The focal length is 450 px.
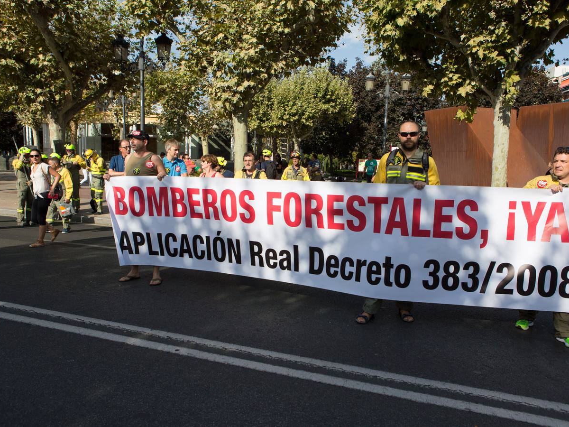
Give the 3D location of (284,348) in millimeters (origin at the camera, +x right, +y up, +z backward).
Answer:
(2, -1161, -3914)

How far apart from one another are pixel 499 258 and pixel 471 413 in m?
1.80

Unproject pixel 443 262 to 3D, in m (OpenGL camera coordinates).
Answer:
(1.57, -0.48, -4.44)

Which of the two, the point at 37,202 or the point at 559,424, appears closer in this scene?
the point at 559,424

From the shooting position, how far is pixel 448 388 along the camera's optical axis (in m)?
3.27

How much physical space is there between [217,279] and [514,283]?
361 centimetres

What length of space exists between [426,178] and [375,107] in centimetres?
3505

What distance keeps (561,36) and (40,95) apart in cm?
1554

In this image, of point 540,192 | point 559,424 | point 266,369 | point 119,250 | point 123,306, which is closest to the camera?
point 559,424

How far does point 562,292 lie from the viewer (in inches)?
163

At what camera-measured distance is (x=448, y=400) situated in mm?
3110

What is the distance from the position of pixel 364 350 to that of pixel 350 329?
1.67ft

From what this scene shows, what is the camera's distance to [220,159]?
7.97m

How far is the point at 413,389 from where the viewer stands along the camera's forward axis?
325 centimetres

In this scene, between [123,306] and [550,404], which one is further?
[123,306]

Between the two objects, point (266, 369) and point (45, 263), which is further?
point (45, 263)

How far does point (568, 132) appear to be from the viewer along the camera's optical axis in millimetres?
13177

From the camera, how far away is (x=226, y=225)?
17.8ft

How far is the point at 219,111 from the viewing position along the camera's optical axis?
15453mm

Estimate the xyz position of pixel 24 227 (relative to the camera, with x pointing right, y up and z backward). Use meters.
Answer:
(-5.99, -0.33, -10.52)

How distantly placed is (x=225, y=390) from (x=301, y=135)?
39.7m

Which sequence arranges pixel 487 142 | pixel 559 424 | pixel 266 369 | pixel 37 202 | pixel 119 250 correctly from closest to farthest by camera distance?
pixel 559 424
pixel 266 369
pixel 119 250
pixel 37 202
pixel 487 142

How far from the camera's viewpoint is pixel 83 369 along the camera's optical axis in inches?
136
